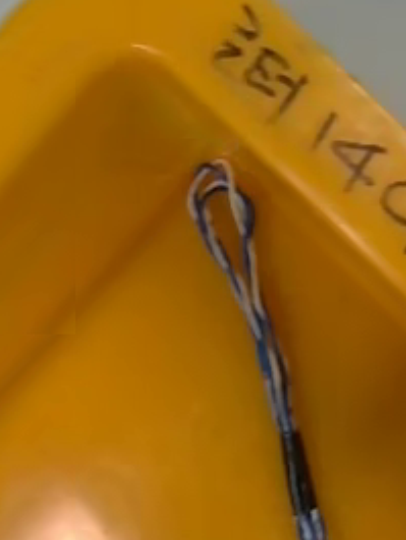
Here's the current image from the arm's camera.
**Question:** Does the point at x=290, y=135 or the point at x=33, y=369 sit farther from the camera?
**Answer:** the point at x=33, y=369

**Question:** Depth reading at the point at x=370, y=23 in centimetres?
**Answer:** 18.0 cm

**Question:** how far between the point at x=54, y=210 and the point at x=345, y=62
Give it in centimetres.
**Answer:** 7.9 cm

**Question:** Please tell me the depth of the point at x=345, y=62 as seen from the camera. Give it in centimetres.
**Answer:** 18.1 cm

**Question:** Which has the lower depth value, the point at x=345, y=426 or the point at x=54, y=210?
**Answer:** the point at x=54, y=210

**Question:** How much is the distance from the point at x=39, y=204 to the point at x=345, y=426 in centimetres?
**Answer:** 8.2 cm

